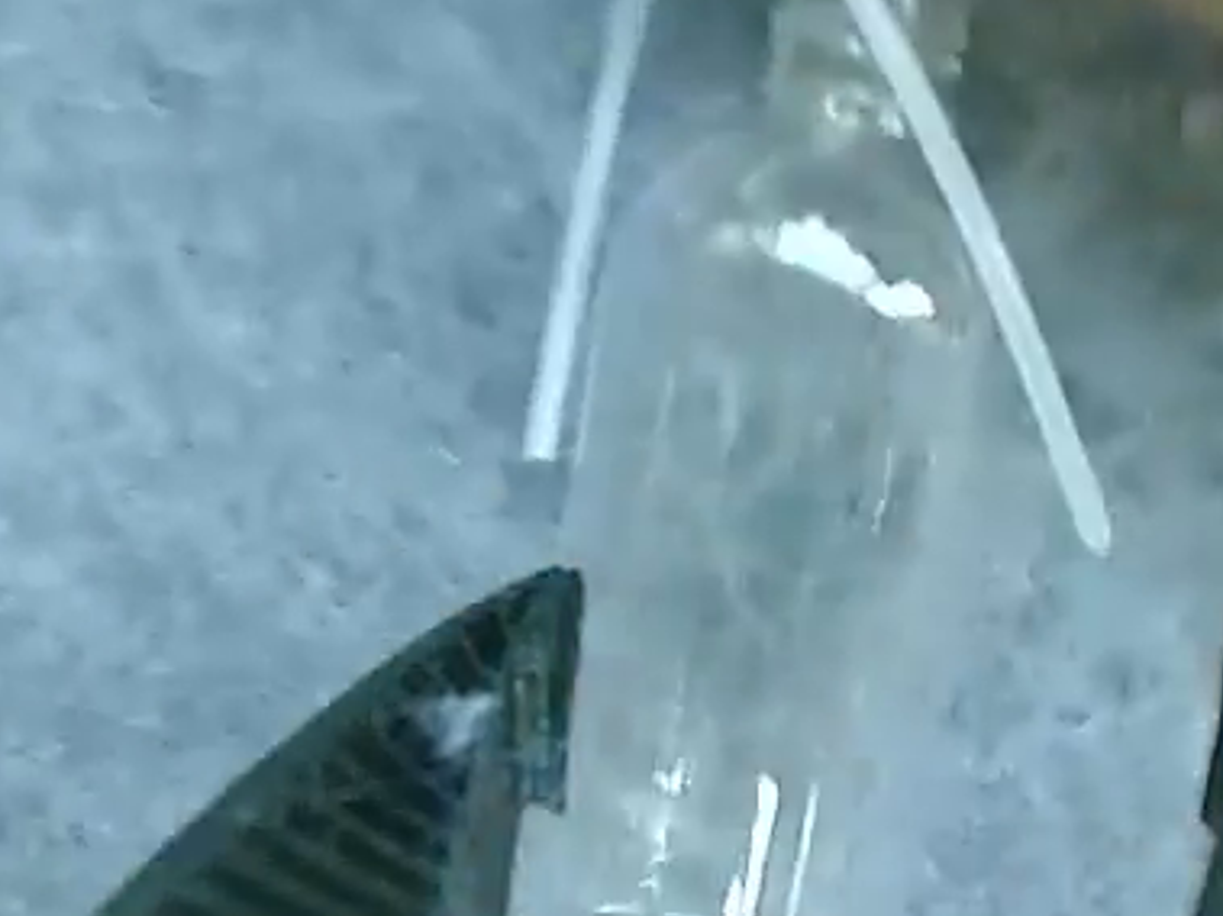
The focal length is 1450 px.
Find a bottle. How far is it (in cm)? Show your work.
Pixel: (779, 417)
Edges: (568, 528), (960, 584)
Size in the image = √((960 - 568)² + (584 - 528)²) = 396 px
Real size ≈ 4.5 cm
Distance from the camera = focal length · real size / size in the image = 1450 · 4.5 / 396 = 16.5 cm
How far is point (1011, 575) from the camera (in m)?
0.16
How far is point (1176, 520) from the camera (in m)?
0.16
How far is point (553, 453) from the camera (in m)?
0.17
